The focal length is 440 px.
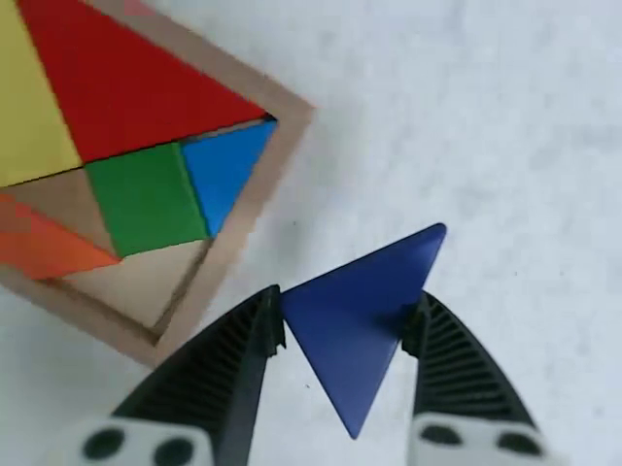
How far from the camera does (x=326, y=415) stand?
0.18 m

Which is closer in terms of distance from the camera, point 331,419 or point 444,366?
point 444,366

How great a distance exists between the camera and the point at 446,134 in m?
0.15

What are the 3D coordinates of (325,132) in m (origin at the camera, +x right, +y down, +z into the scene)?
(0.001, -0.035, 0.152)

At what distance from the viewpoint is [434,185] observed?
6.15 inches

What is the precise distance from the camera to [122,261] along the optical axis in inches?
6.53

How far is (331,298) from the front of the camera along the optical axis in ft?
0.37

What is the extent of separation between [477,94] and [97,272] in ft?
0.50

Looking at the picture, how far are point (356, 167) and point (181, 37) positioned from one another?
0.07 m

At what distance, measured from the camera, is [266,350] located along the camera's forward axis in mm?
112

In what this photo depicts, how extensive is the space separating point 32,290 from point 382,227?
0.13m

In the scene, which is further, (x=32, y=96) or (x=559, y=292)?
(x=559, y=292)

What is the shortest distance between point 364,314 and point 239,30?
0.10 metres

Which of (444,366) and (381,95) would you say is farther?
(381,95)

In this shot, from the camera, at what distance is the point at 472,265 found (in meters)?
0.16

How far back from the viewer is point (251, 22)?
0.14 m

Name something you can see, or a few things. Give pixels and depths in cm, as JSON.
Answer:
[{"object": "green square", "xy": [147, 199], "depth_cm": 15.1}, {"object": "yellow triangle", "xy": [29, 108], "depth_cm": 14.5}, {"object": "light blue triangle", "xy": [224, 165], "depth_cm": 14.7}, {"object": "dark blue triangle", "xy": [364, 315], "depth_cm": 11.6}, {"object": "red triangle", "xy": [127, 87], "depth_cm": 14.1}]

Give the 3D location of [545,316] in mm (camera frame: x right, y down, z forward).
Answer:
(86, 32, 169)
